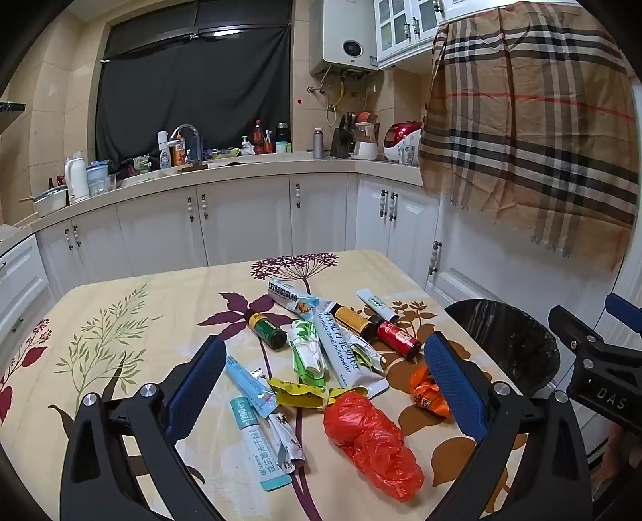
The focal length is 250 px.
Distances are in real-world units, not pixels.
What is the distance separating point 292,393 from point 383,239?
96.2cm

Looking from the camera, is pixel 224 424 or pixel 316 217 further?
pixel 316 217

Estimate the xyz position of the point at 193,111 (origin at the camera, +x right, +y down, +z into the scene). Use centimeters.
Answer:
(-89.0, -106.8, 123.7)

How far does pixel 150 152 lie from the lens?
1223 millimetres

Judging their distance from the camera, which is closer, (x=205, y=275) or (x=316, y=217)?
(x=205, y=275)

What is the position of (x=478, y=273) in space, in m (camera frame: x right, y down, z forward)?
(0.439, 0.012, 0.600)

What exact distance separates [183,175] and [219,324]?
0.90 m

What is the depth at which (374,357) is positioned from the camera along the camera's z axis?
229 mm

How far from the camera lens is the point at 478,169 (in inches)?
18.96

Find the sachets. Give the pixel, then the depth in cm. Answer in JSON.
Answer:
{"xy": [340, 345], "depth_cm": 23.7}

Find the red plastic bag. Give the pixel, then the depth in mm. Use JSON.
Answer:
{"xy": [370, 441], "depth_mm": 130}

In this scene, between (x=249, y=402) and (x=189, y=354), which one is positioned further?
(x=189, y=354)

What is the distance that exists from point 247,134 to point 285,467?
1742 millimetres

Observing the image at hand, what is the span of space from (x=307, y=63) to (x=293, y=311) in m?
1.75

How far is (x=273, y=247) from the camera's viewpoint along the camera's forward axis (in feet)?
3.98

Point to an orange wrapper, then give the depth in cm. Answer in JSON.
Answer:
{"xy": [427, 391], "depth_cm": 18.6}

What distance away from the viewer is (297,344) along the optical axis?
0.25 m

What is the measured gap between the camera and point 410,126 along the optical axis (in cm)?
105.1

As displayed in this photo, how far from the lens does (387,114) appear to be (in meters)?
1.32

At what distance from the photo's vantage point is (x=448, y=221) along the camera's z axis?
2.256 ft
